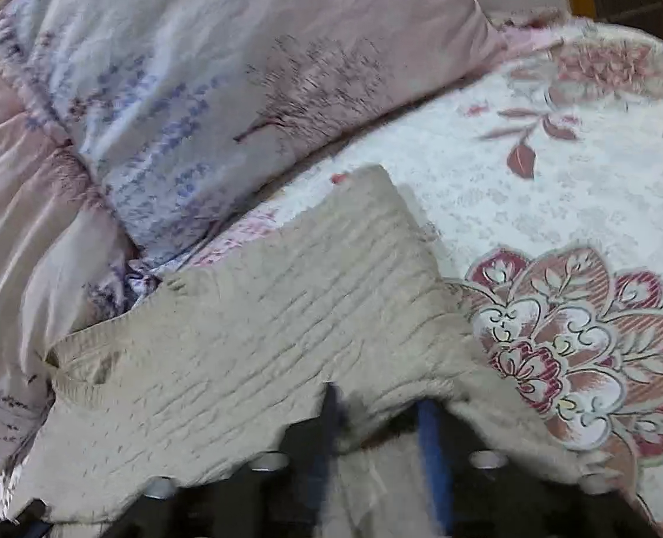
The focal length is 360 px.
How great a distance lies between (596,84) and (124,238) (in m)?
0.44

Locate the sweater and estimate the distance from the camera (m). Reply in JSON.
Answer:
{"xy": [238, 343], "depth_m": 0.192}

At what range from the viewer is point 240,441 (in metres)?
0.15

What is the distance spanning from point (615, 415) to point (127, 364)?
1.034 feet

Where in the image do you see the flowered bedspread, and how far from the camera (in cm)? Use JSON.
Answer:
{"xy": [644, 201], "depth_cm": 12.3}

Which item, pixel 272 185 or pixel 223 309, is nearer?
pixel 223 309

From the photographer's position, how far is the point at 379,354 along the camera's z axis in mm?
127

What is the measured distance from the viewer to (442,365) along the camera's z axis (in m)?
0.10

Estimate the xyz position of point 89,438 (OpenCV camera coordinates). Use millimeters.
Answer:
(-202, 128, 221)

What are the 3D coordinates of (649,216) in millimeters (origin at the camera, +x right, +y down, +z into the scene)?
(143, -29, 117)

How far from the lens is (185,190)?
0.929 feet

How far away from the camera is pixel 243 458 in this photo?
137 millimetres

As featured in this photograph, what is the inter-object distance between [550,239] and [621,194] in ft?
0.16

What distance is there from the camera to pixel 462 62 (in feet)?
0.88

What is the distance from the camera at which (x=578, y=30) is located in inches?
10.49

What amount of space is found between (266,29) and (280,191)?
13.7cm

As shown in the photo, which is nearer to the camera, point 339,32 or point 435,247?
point 435,247

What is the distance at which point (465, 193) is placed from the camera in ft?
0.62

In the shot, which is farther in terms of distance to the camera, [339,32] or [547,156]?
[339,32]
